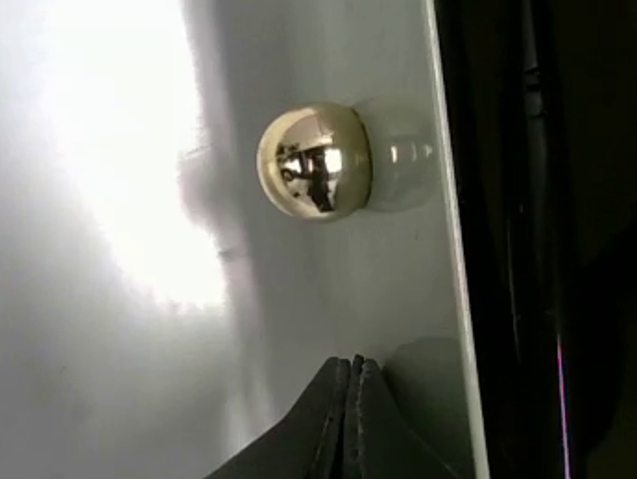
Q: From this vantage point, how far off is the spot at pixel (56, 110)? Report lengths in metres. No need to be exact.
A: Close to 0.18 metres.
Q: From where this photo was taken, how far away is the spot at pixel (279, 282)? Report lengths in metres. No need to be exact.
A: Around 0.20 metres.
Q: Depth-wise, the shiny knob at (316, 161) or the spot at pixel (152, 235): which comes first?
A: The shiny knob at (316, 161) sits closer.
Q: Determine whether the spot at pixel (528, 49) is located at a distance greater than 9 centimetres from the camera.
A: yes
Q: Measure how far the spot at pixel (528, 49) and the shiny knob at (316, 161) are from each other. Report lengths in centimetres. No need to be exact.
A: It's about 4 centimetres.
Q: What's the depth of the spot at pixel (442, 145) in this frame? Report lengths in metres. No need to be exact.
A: I'd estimate 0.12 metres.
